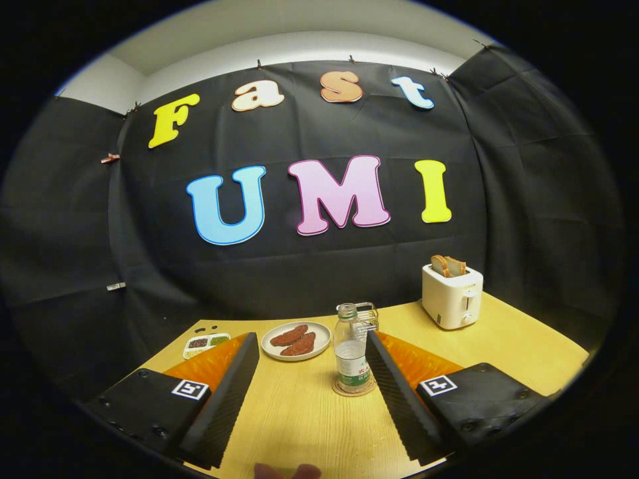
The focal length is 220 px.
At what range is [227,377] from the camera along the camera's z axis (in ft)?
0.253

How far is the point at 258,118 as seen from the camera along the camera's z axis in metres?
0.718

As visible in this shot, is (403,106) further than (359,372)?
Yes

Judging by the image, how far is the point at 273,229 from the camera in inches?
28.58

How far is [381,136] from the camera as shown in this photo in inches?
29.89

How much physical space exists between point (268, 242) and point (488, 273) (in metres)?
1.030

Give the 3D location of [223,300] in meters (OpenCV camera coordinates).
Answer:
(-0.360, 0.259, 0.732)

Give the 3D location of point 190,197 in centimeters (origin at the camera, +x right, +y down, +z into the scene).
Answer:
(-47.9, -18.7, 70.2)

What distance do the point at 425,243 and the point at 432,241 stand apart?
0.038 metres

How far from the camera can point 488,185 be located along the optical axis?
78.8cm

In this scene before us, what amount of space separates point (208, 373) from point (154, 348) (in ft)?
3.670

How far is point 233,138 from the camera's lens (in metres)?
0.711

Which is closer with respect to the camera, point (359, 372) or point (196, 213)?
point (359, 372)

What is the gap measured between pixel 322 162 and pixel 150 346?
125.8 centimetres

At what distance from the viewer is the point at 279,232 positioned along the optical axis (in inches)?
28.64

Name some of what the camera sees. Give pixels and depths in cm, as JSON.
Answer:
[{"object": "coaster", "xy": [341, 392], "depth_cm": 30.7}]

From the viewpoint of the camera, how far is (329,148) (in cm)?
74.1
